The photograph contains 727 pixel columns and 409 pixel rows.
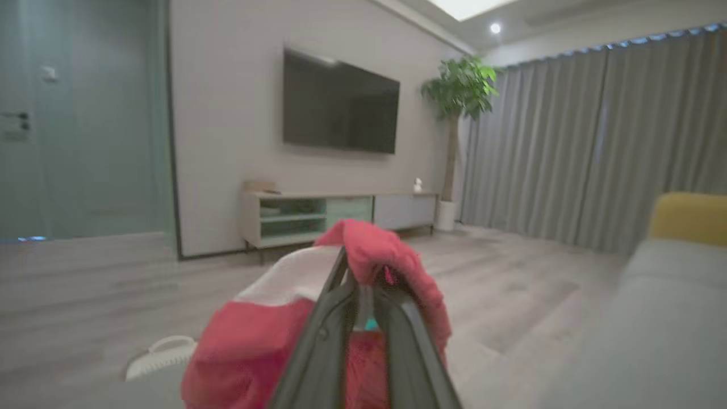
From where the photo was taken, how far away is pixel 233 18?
185.4 cm

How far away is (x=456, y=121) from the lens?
10.716ft

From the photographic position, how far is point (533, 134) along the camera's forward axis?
3168 millimetres

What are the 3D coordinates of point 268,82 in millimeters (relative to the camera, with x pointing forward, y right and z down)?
(2076, -723, -1087)

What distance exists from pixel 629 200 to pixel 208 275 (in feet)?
12.038

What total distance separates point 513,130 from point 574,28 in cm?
109.1

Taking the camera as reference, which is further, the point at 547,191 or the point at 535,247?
the point at 547,191

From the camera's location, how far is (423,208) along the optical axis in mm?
2945

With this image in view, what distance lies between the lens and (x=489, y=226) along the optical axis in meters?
3.684

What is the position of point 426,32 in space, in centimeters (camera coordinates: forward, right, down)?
(286.0, 63.5, -203.0)

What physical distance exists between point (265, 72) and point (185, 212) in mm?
1170

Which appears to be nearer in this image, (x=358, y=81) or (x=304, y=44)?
(x=304, y=44)

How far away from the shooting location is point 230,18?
1.847 meters

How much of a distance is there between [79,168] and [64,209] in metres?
0.370

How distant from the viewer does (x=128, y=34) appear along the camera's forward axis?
88.94 inches

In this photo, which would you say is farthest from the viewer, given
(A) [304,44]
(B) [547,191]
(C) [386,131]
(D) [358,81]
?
(B) [547,191]

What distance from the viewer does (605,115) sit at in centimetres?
265.5

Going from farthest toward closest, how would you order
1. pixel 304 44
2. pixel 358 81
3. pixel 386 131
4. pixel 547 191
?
1. pixel 547 191
2. pixel 386 131
3. pixel 358 81
4. pixel 304 44

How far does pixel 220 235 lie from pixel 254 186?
459 millimetres

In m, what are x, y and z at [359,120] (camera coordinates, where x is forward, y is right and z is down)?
(2.532, -0.051, -0.975)

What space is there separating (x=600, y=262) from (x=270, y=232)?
9.021ft

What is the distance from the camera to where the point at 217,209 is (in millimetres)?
2059
